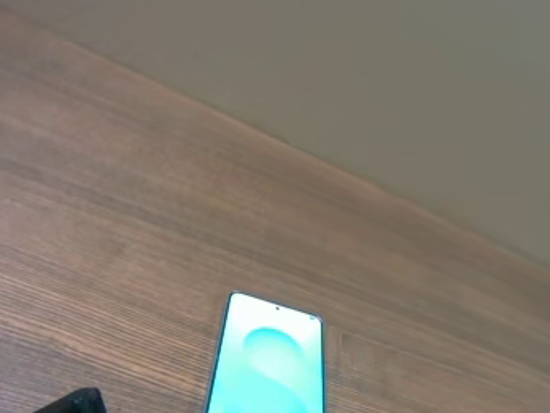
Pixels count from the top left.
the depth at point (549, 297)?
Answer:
22.6 in
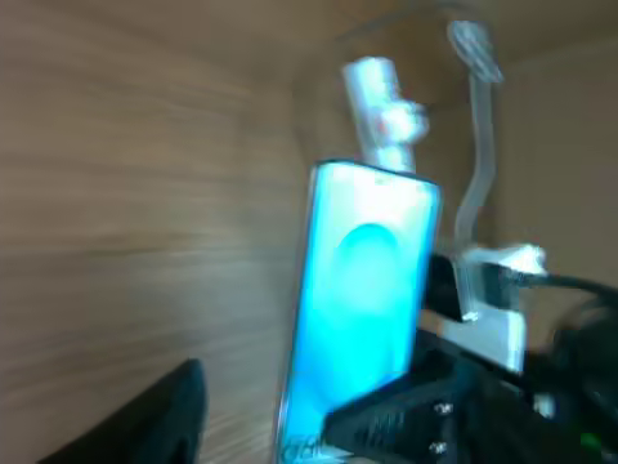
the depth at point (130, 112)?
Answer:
12.2 in
